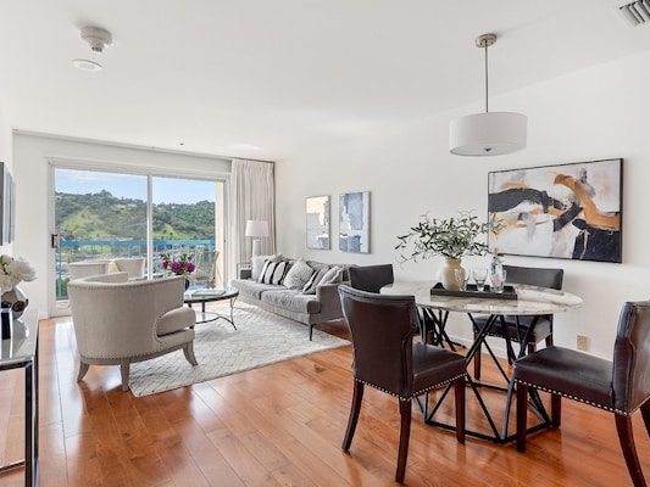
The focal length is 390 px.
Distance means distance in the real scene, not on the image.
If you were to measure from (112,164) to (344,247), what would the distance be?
374cm

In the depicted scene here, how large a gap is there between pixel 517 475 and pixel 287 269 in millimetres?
4194

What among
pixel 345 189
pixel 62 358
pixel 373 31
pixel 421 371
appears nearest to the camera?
pixel 421 371

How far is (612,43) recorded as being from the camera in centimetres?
272

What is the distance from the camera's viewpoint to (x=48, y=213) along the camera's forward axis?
17.8 feet

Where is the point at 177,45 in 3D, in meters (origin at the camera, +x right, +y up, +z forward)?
(-1.05, 1.41, 2.76)

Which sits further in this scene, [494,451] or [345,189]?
[345,189]

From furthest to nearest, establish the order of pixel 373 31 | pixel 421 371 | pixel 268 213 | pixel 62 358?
pixel 268 213 > pixel 62 358 > pixel 373 31 > pixel 421 371

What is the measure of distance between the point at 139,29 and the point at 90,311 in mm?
2051

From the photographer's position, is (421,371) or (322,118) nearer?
(421,371)

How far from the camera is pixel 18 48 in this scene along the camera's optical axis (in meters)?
2.79

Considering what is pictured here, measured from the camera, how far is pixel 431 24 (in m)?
2.49

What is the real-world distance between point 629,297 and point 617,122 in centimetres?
135

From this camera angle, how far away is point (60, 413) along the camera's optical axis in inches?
104

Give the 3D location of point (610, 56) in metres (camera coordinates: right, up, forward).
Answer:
(2.14, 1.41, 2.93)

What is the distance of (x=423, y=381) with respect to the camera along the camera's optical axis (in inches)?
79.4

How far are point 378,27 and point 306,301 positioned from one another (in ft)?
9.37

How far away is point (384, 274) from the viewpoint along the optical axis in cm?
378

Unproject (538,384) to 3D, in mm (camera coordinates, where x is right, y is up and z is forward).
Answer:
(1141, -754, 2082)

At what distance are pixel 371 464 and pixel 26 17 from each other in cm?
336

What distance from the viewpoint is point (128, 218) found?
6.12 m

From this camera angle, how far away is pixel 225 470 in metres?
2.03

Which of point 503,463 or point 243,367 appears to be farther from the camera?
point 243,367
